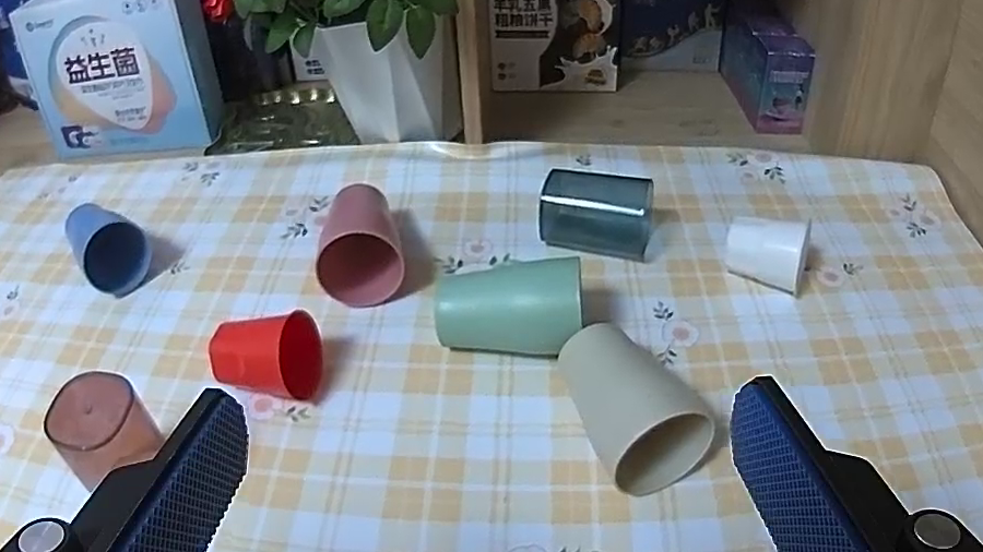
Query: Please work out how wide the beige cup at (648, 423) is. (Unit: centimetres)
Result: 6.3 centimetres.
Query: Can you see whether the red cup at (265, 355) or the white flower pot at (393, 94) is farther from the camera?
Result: The white flower pot.
